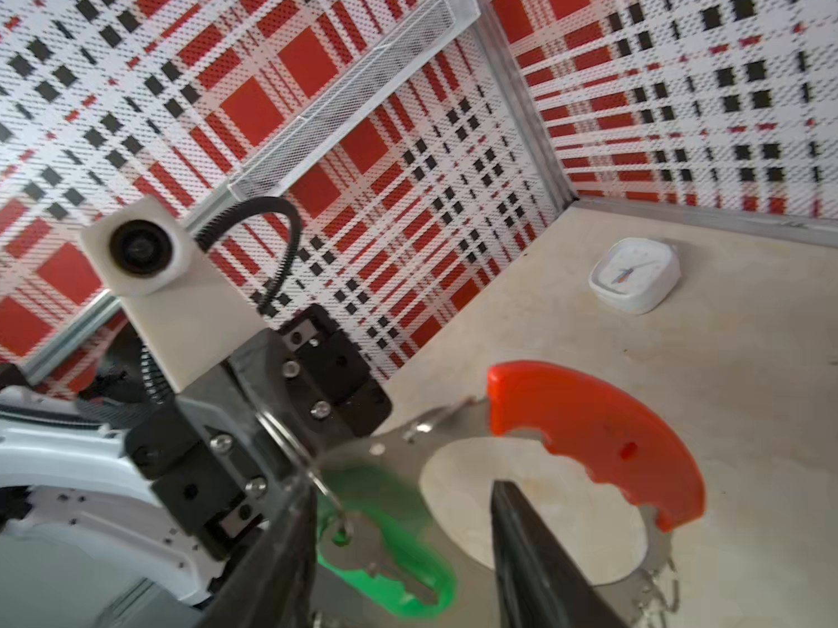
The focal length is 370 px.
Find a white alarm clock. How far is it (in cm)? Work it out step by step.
Pixel: (633, 277)
Opposite edges: (609, 250), (664, 298)
Size in the image = √((664 - 609)² + (298 - 250)²) = 73 px
True size ≈ 9.5 cm
Distance = focal length · true size / size in the image = 370 · 9.5 / 73 = 48.2 cm
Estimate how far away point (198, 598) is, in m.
0.396
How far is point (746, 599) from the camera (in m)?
0.278
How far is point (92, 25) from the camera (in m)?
0.504
